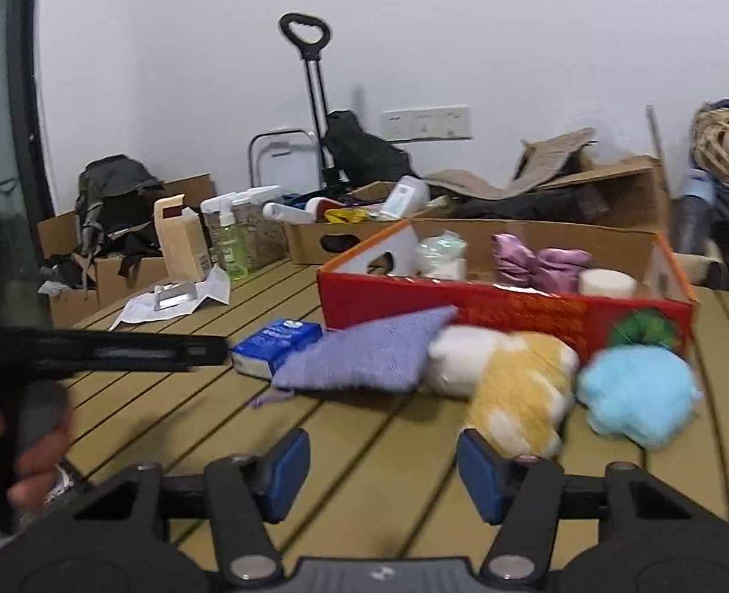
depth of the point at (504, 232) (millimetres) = 519
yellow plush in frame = yes
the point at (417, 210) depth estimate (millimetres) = 604
